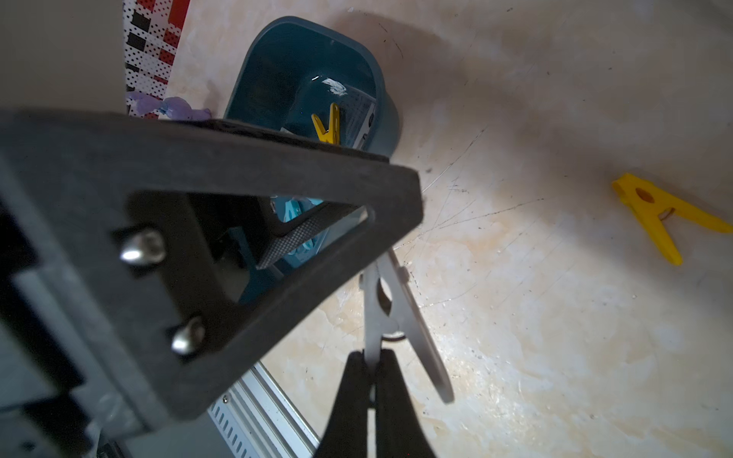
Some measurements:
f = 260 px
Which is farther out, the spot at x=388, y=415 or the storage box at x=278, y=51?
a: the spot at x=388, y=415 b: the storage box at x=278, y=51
b
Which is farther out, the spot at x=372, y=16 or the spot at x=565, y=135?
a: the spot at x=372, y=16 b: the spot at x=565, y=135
a
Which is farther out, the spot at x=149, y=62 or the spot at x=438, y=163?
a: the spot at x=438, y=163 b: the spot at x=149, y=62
b
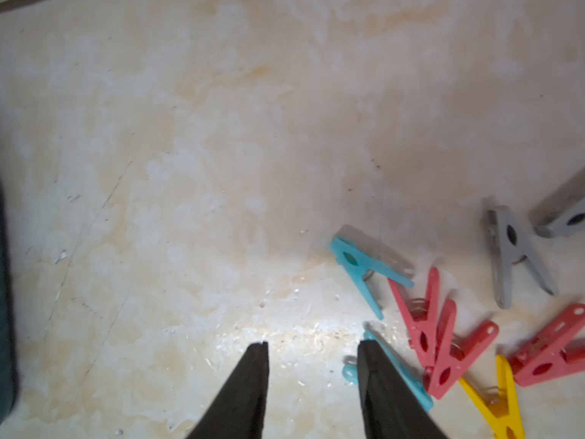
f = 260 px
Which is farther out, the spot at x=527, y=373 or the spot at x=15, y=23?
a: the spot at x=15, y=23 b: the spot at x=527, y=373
a
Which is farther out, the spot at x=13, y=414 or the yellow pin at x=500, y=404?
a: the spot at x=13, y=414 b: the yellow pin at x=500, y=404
a
